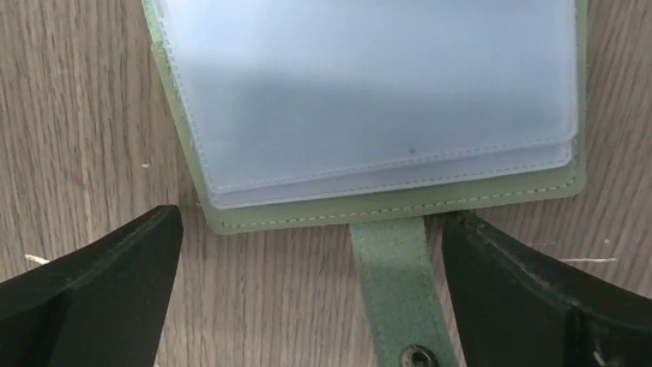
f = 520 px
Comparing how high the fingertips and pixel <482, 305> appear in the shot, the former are higher.
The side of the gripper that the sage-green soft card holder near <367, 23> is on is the right.
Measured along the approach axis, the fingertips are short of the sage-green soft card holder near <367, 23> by 14 mm.
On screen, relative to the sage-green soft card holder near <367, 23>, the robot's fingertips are lower.
